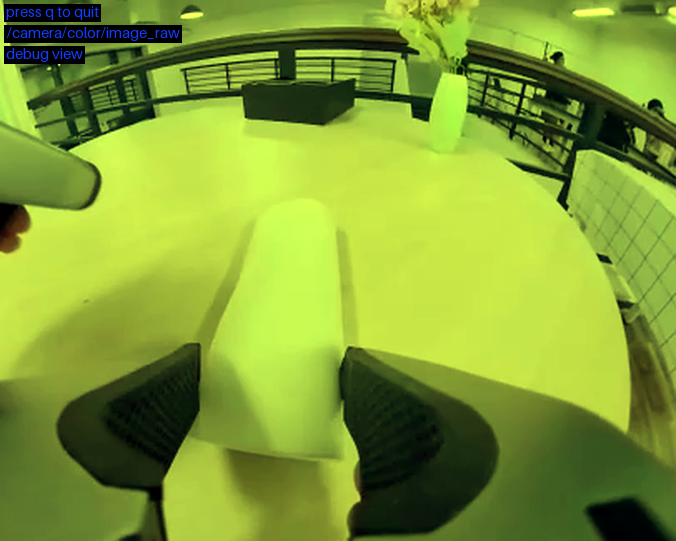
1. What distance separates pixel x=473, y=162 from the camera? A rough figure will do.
379 mm
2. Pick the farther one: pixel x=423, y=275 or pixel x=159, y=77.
pixel x=159, y=77
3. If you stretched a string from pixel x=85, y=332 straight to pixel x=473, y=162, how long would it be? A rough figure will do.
518 mm
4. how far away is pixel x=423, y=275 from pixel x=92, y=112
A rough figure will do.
1851 mm
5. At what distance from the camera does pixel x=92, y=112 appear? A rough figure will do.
834 mm
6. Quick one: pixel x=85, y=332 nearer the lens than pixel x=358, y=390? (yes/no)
no
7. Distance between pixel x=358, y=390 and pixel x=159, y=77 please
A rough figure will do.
7143 mm
